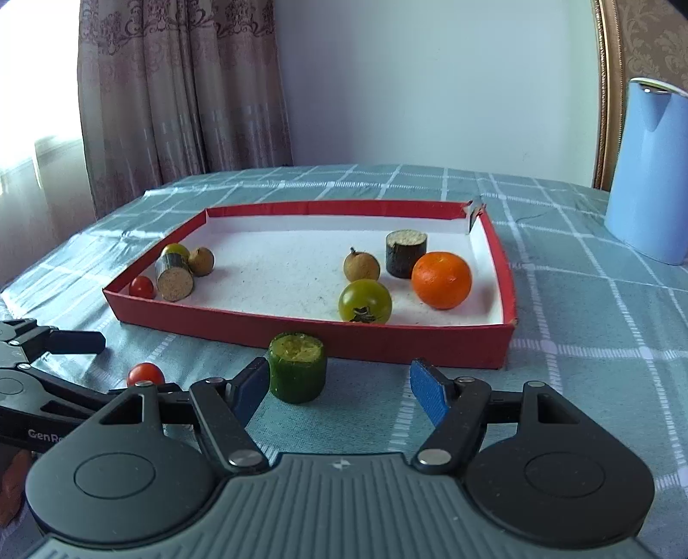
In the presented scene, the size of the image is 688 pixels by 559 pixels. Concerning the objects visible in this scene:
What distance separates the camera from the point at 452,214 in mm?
309

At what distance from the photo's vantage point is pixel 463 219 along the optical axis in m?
0.307

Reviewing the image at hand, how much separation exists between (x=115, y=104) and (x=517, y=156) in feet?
4.286

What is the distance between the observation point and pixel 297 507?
1.72 inches

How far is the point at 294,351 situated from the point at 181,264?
15.2 cm

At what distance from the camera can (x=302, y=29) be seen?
0.989 metres

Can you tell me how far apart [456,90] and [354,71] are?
390 mm

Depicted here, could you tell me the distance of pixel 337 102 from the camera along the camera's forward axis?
3.650ft

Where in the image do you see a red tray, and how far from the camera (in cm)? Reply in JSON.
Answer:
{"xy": [344, 339], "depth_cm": 17.6}

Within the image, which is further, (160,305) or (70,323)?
(70,323)

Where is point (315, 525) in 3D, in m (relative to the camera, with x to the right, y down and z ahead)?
(-0.004, 0.037, 0.040)

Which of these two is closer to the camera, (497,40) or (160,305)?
(160,305)

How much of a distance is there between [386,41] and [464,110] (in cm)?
37.3

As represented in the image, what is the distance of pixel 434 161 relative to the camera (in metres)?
1.042

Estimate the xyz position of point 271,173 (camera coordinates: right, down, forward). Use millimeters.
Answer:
(-144, -242, 645)

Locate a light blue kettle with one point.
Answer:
(649, 171)

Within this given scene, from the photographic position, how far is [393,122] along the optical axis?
104.7cm

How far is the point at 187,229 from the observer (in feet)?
1.103

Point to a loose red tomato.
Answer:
[145, 374]
